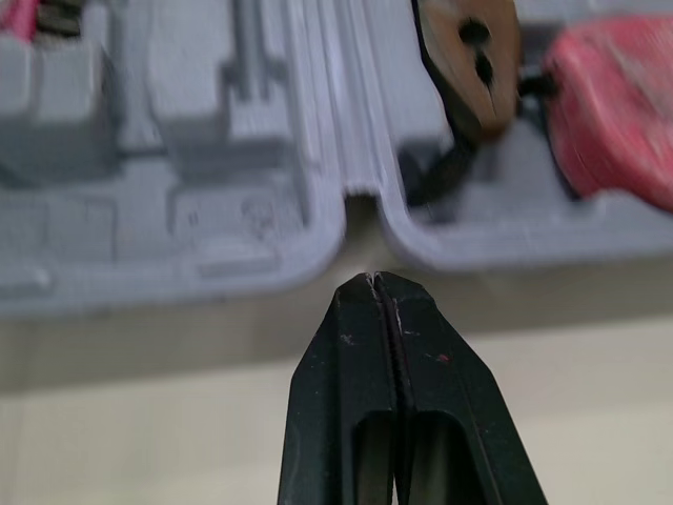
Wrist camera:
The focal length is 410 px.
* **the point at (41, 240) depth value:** 9.0 cm.
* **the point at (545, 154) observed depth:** 11.0 cm.
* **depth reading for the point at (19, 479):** 8.2 cm.
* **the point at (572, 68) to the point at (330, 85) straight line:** 6.1 cm.
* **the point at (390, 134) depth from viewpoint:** 9.4 cm.
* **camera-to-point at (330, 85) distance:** 9.3 cm.
